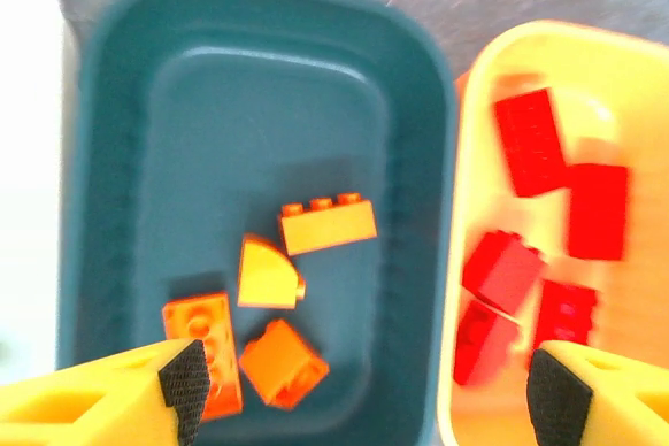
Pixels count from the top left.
Q1. If this photo were rotated 180 degrees, which side would the red bricks @ (531, 143) be on, right or left?
A1. Left

Q2. If the gripper must avoid moving toward the red bricks @ (531, 143), should it shift right or left in the camera image?
A2. Left

